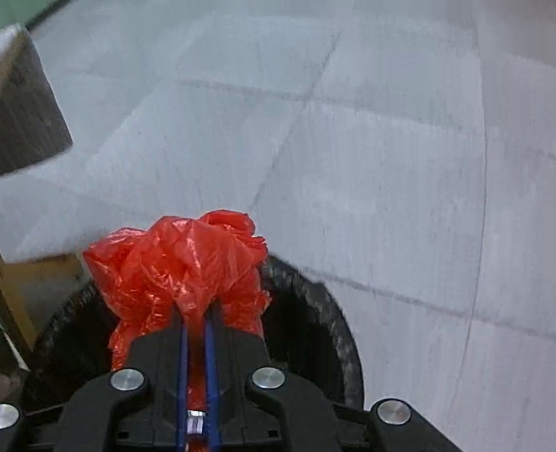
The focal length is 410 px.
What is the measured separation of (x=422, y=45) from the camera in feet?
3.97

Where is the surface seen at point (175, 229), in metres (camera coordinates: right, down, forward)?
(-0.031, 0.001, 0.118)

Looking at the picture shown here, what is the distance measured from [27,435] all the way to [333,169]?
2.918 ft

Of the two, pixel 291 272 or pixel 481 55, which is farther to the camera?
pixel 481 55

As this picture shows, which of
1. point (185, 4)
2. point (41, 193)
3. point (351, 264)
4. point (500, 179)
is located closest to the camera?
point (351, 264)

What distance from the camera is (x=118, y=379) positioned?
0.260ft

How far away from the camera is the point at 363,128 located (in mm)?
991

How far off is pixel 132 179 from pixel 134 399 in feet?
3.12

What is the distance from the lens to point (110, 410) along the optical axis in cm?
7.1

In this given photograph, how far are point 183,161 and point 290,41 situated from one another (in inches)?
24.64

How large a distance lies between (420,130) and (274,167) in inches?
15.43

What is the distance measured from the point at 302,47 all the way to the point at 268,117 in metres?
0.39

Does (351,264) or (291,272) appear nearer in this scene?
(291,272)

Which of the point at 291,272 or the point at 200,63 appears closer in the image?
the point at 291,272

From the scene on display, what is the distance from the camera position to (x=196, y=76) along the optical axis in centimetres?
120.1

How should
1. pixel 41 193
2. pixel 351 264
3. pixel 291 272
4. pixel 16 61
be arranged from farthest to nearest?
pixel 41 193 > pixel 351 264 > pixel 16 61 > pixel 291 272

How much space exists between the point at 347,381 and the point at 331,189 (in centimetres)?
57.9

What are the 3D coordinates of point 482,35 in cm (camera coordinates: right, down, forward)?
(79.4, -66.4, 124.3)

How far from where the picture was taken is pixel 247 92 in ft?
3.69

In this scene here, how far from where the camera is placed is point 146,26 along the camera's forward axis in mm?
1498

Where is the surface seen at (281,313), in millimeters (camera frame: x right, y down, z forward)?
(5, 93, 426)

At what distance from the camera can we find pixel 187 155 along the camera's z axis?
3.244ft

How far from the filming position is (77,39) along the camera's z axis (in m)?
1.54
